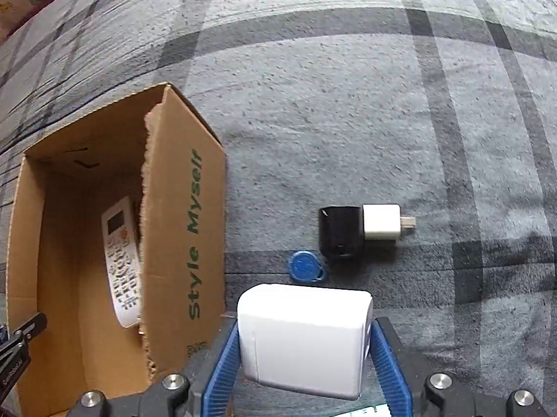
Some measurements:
How wide should I open the fingers to get around the black cylinder? Give it in cm. Reply in plain English.
3.5 centimeters

I want the one farther from the camera, the white charger block near x=303, y=338 or the black cylinder. Reply in plain English.
The black cylinder lies farther out.

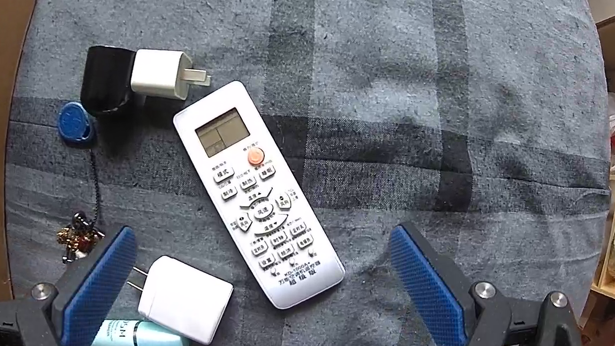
How wide should I open the fingers to get around the remote? Give it in cm. Reply in plain English.
4.7 centimeters

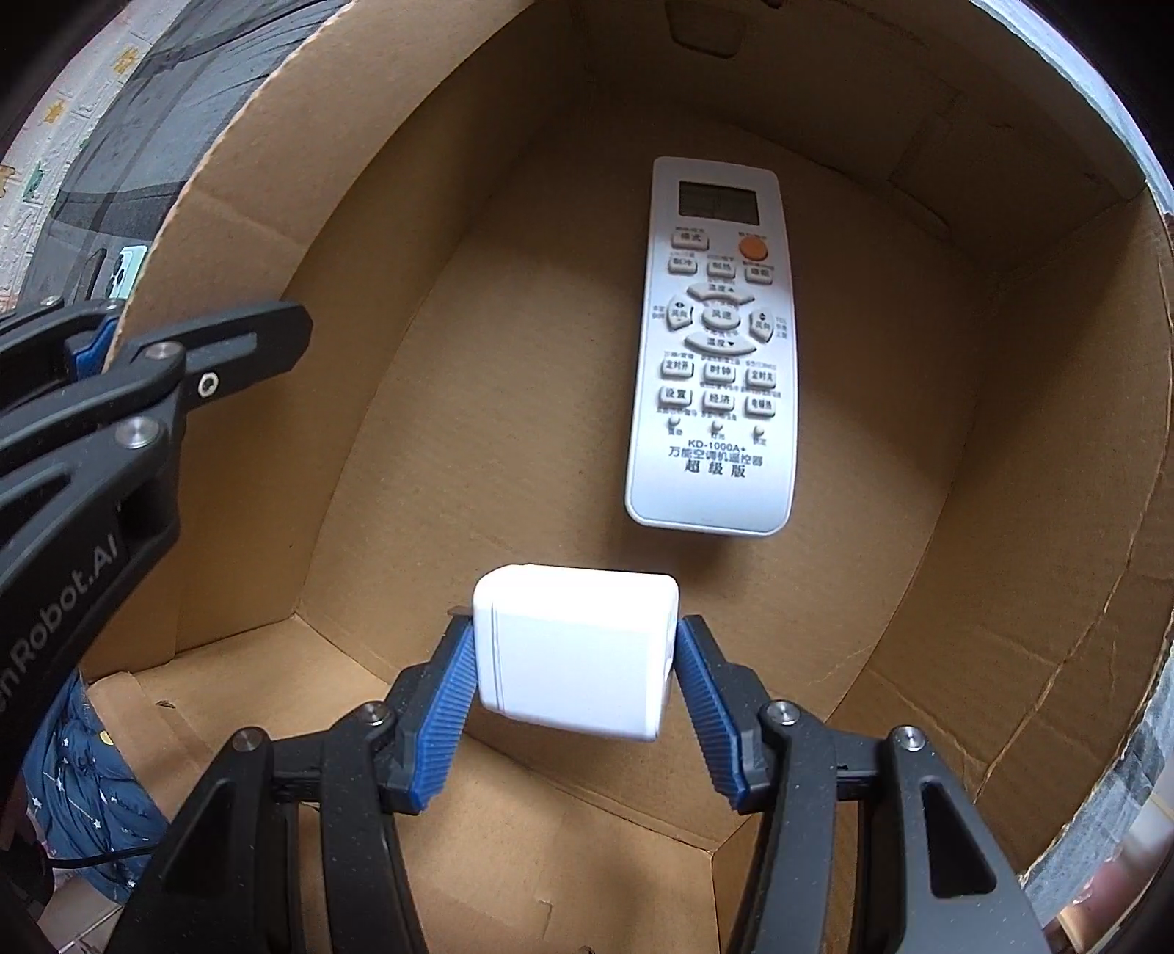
How wide should I open the fingers to get around the white charger block? Give it in cm. Reply in plain English.
4.8 centimeters

